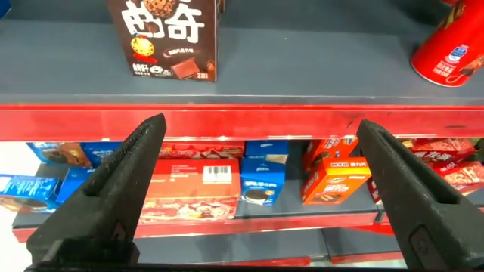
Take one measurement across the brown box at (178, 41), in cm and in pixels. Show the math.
Physical size: about 8.8 cm
Endpoints: (121, 41), (218, 41)
Size in the image = 218 - 121 = 97 px
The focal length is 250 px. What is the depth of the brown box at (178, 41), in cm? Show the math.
Depth = focal length * physical size / size in the image = 250 * 8.8 / 97 = 22.7 cm
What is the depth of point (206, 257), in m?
0.919
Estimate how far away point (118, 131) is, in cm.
26.0
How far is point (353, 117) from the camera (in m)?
0.274
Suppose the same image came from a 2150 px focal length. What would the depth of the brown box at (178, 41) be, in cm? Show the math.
Depth = focal length * physical size / size in the image = 2150 * 8.8 / 97 = 195.1 cm
